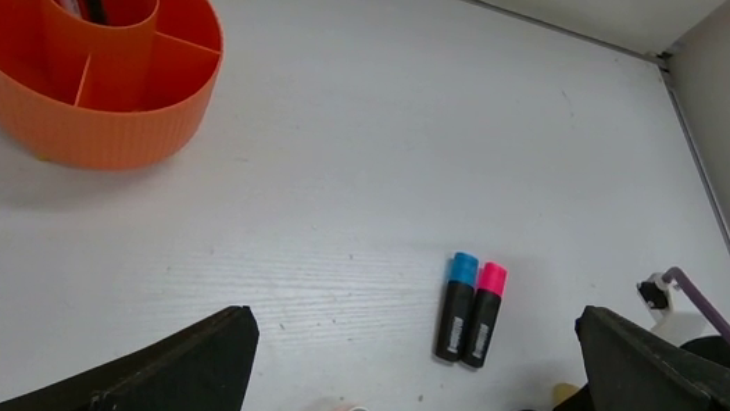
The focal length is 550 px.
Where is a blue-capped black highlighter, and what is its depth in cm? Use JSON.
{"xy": [464, 271], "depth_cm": 51.8}
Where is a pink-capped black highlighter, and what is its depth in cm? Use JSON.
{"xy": [491, 285], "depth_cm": 52.8}
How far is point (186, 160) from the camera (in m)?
0.434
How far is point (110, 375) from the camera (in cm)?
9.5
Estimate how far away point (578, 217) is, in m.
0.658
